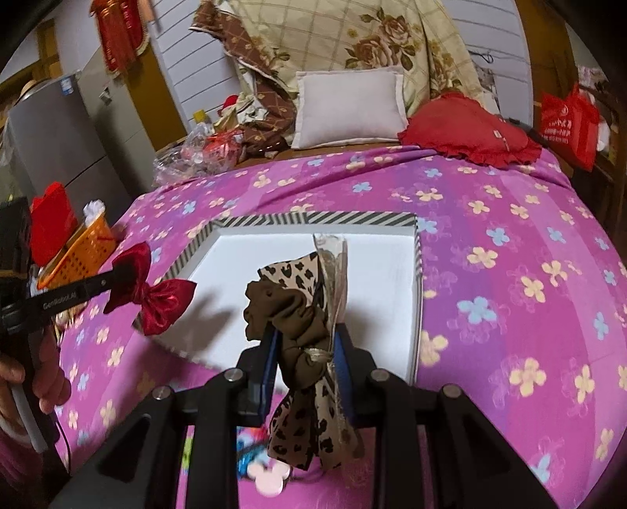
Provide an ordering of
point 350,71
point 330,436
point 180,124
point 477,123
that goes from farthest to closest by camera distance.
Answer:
1. point 180,124
2. point 350,71
3. point 477,123
4. point 330,436

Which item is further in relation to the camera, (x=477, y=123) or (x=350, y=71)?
(x=350, y=71)

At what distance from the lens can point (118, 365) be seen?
0.256 meters

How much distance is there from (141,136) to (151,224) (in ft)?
3.783

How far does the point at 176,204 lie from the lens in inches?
25.21

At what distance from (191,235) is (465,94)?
95.5 cm

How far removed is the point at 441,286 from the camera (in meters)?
0.225

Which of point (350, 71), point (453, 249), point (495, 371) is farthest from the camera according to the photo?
point (350, 71)

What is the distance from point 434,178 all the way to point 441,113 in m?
0.301

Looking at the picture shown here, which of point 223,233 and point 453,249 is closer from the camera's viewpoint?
point 453,249

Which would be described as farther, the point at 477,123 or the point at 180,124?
the point at 180,124

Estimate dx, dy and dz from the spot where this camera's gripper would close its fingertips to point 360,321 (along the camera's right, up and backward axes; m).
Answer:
(0.055, -0.015, -0.095)

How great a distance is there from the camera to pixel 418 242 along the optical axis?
8.98 inches

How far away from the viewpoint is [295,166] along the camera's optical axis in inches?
21.10

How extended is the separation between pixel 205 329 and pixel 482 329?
30.4 cm

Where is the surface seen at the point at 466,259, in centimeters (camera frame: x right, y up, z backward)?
(19.6, 1.0, -23.7)

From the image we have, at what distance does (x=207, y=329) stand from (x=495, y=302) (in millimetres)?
328

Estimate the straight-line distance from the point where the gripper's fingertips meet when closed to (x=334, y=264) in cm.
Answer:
4.3

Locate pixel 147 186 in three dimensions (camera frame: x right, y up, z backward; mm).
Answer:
(-1174, 620, -1463)

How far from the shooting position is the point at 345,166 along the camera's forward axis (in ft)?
1.424

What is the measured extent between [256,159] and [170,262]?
0.585 metres

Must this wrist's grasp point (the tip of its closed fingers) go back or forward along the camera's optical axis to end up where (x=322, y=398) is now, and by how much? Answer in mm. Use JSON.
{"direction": "back", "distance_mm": 28}

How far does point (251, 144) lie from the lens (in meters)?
0.796

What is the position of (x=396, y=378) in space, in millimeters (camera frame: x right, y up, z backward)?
(33, -39, -74)

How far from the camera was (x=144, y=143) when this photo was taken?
120.1 cm

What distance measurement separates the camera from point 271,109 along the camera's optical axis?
29.85 inches

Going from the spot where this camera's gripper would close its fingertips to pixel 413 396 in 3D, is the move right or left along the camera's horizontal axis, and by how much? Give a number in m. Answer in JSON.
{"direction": "right", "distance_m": 0.038}
